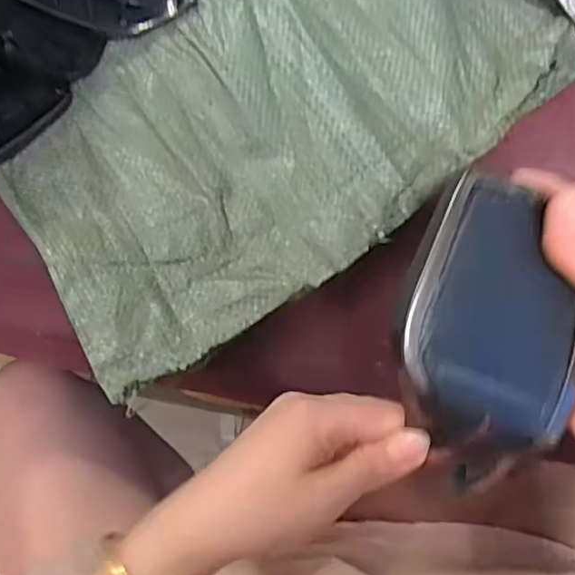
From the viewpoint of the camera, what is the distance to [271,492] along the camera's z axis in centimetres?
25.8

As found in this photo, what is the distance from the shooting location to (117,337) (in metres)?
0.334

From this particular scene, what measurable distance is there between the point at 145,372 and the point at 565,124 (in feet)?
1.071

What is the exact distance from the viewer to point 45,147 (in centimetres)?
39.0

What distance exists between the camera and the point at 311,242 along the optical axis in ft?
1.206

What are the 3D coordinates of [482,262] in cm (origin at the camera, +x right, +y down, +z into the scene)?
(8.3, -1.1, 25.3)

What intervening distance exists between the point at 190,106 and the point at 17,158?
0.123m

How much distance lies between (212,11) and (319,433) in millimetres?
287

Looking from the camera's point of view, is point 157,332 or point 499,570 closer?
point 157,332

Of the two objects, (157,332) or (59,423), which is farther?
(59,423)

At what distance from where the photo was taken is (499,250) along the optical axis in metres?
0.254

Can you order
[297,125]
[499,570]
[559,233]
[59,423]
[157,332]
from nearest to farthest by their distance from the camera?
[559,233] < [157,332] < [297,125] < [499,570] < [59,423]

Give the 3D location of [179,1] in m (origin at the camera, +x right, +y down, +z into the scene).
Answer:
(-0.073, -0.191, 0.388)

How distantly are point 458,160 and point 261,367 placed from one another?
183 millimetres

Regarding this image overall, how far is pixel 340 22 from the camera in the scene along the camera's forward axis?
1.273 feet

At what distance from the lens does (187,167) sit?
38.1 cm

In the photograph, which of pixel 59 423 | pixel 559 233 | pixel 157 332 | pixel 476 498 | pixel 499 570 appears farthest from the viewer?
pixel 476 498

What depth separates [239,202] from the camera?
15.04 inches

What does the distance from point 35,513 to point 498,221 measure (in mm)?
394

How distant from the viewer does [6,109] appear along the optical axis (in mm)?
393

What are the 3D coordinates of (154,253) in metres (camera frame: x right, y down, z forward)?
(-0.086, -0.022, 0.369)

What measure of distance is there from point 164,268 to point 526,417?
0.733ft

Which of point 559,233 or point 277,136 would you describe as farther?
point 277,136
